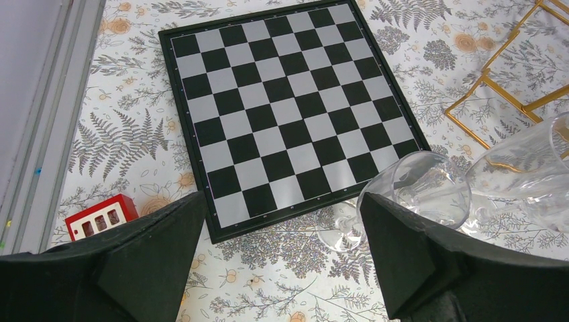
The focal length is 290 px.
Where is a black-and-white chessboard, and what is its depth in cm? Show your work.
Position in the image: (299, 123)
Edge pixels: (185, 137), (395, 83)
Apparent span = √((395 − 185)² + (137 − 83)²) = 217 px
True span ≈ 31.2 cm
Depth = focal length × true span / apparent span = 290 × 31.2 / 217 = 41.7 cm
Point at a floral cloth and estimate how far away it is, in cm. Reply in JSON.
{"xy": [267, 276], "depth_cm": 35.0}
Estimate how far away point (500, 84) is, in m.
0.476
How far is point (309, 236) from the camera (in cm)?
37.0
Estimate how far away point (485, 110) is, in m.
0.456
